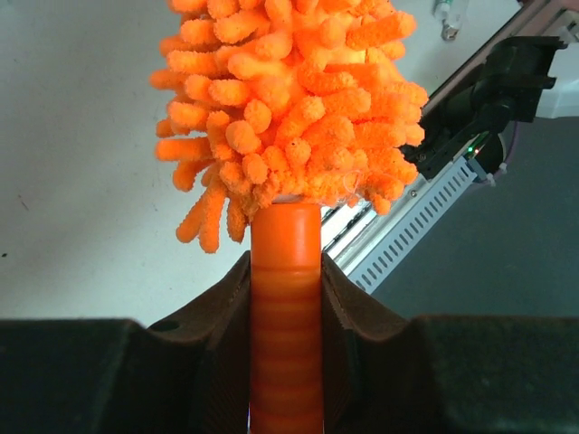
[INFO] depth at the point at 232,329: 8.0 cm
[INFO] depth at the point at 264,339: 11.6 cm
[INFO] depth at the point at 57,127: 38.1 cm
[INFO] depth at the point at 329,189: 11.3 cm
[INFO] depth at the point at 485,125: 42.3 cm
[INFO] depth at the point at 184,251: 40.6 cm
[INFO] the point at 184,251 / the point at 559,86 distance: 43.1 cm
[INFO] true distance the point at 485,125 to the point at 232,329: 44.4 cm
